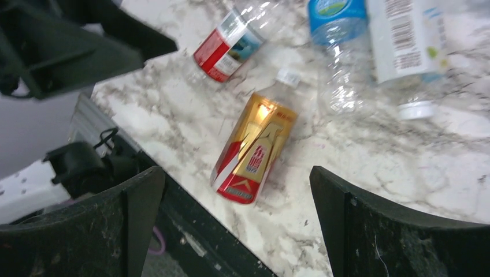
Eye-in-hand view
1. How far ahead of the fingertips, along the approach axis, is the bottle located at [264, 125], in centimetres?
12.7 centimetres
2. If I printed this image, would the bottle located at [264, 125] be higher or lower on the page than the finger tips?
higher
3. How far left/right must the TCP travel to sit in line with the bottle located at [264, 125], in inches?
1.2 inches to the right
